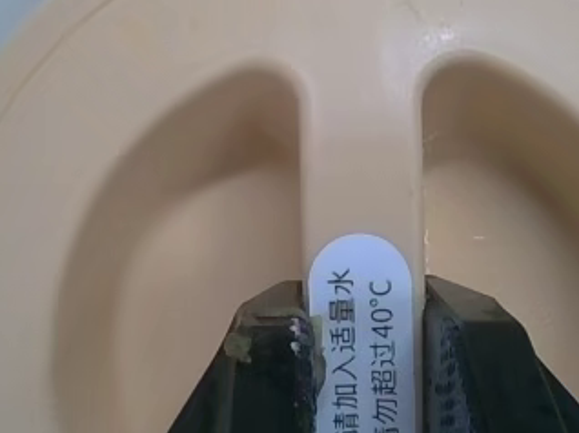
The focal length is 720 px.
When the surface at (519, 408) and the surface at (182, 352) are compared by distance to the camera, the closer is the surface at (519, 408).
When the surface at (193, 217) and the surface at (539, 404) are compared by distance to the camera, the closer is the surface at (539, 404).
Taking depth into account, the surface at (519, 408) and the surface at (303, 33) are 6.1 cm apart.
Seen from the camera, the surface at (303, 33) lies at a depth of 10.5 cm.
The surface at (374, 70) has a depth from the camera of 10.4 cm.
